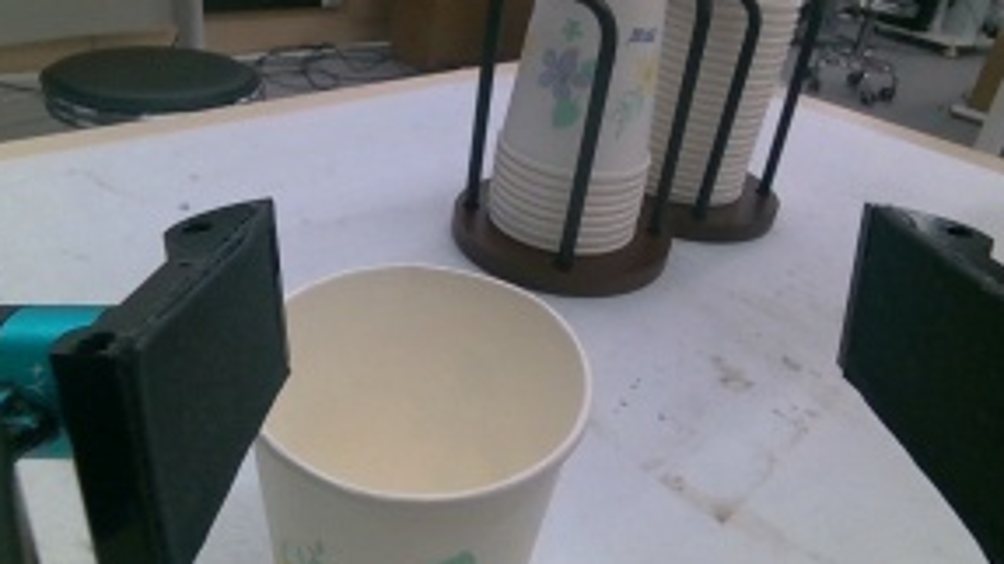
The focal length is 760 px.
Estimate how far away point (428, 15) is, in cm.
255.2
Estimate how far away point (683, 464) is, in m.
0.246
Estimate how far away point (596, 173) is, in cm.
32.3
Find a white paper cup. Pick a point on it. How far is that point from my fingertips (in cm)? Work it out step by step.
Where the fingertips would meet: at (566, 280), depth ≈ 11.2 cm
White paper cup: at (421, 432), depth ≈ 18.7 cm
Ahead = object depth - fingertip depth = 18.7 - 11.2 = 7.5 cm
Right of the fingertips ≈ -2.9 cm
Down from the fingertips ≈ 4.2 cm
Total distance = √(ahead² + right² + down²) = √(7.5² + (-2.9)² + 4.2²) = 9.1 cm
